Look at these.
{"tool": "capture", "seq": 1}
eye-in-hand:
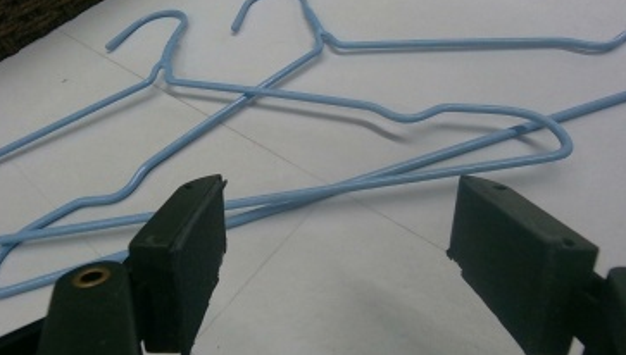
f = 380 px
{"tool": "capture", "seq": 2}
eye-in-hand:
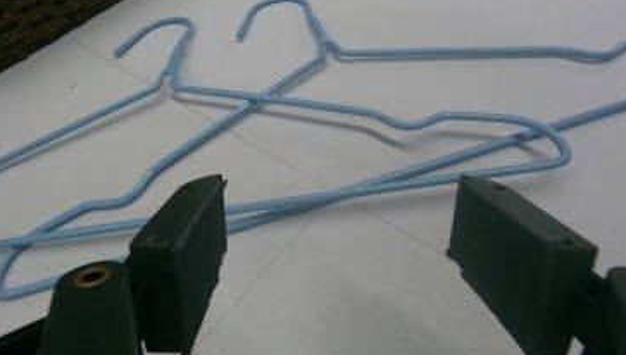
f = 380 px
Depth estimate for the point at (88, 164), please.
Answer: 21.5 cm
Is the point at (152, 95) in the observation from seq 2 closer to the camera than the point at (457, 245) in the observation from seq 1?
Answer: No
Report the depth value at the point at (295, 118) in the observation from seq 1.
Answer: 21.0 cm
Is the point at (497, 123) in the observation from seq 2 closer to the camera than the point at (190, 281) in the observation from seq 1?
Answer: No
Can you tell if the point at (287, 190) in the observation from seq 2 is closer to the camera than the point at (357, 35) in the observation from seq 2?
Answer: Yes
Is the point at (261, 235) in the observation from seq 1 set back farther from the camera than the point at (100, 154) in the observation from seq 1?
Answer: No
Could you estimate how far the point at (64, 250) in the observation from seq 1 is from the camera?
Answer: 17.5 cm
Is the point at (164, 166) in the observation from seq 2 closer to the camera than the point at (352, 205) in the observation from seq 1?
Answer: No
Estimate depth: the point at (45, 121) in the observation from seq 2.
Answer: 24.4 cm
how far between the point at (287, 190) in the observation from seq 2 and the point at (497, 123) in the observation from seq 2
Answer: 11.5 cm
